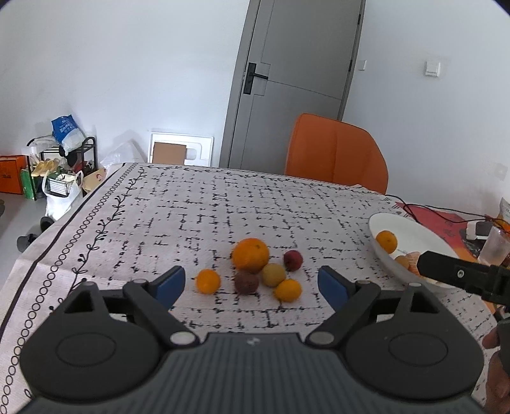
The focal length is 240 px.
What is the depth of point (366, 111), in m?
1.40
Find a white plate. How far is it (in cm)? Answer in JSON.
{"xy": [413, 238], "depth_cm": 38.5}
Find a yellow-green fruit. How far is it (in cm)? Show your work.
Position in the image: (273, 273)
Edges: (262, 282), (282, 266)
Apparent size = sqrt((282 - 262)**2 + (282 - 266)**2) = 26 px
Actual size ~ 2.7 cm
Distance = focal length * actual size / apparent size = 240 * 2.7 / 26 = 24.9 cm
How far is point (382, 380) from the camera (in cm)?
3.9
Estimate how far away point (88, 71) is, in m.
1.21
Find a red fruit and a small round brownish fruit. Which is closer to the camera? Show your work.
Red fruit: at (293, 259), depth ~ 27.6 cm
Small round brownish fruit: at (245, 281), depth ~ 23.1 cm
Compare the depths: 23.1 < 27.6
Closer to the camera: small round brownish fruit
